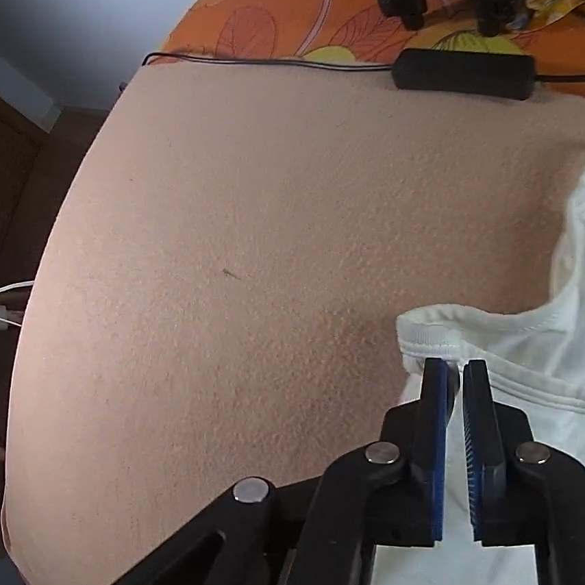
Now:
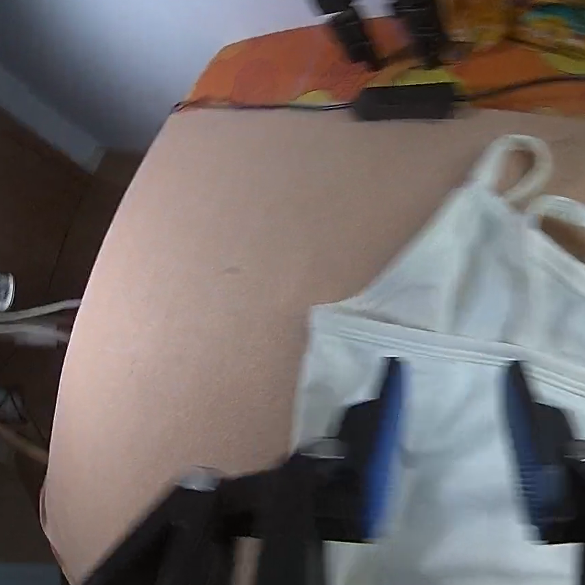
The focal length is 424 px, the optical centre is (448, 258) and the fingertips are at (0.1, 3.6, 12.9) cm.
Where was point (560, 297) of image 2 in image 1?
out of view
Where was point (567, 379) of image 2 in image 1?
out of view
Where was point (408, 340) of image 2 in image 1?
[510, 378]
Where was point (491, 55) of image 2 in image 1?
[562, 31]
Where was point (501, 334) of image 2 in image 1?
out of view
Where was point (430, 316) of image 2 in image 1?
[541, 358]
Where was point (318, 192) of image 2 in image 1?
[347, 167]
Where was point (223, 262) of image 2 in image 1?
[217, 251]
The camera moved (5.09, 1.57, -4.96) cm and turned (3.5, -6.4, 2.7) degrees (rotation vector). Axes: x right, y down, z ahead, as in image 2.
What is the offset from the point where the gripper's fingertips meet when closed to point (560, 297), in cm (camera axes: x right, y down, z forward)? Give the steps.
In image 1: out of view, so can't triangulate
Estimated depth ≈ 17.5 cm
Right of the camera ≈ 4.8 cm
Down from the camera ≈ 1.7 cm
From the fingertips = (right, down, depth) - fingertips = (4.8, 1.7, 17.5) - (0.1, 3.6, 12.9) = (4.7, -1.9, 4.6) cm
Between the fingers? no
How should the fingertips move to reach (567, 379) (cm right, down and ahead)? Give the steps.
In image 1: out of view, so can't triangulate
Estimated depth ≈ 16.2 cm
Right of the camera ≈ 4.8 cm
Down from the camera ≈ 4.9 cm
From the fingertips = (right, down, depth) - fingertips = (4.8, 4.9, 16.2) - (0.1, 3.6, 12.9) = (4.7, 1.3, 3.3) cm
Between the fingers? no
